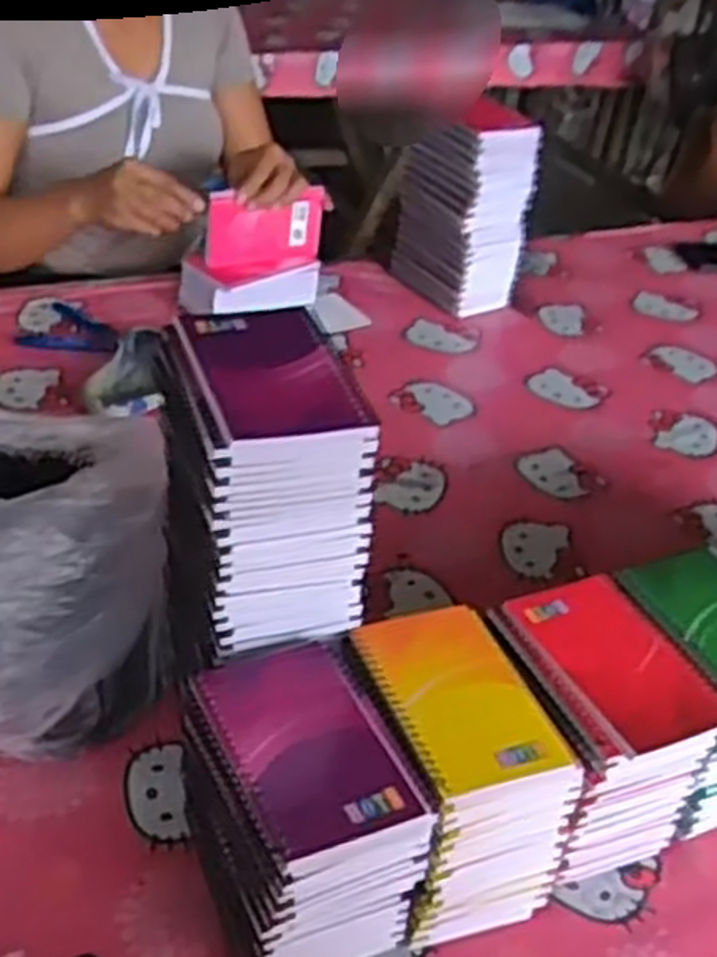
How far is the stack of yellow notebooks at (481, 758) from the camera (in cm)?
65.7
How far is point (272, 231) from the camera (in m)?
1.197
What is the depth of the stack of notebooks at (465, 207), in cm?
128.5
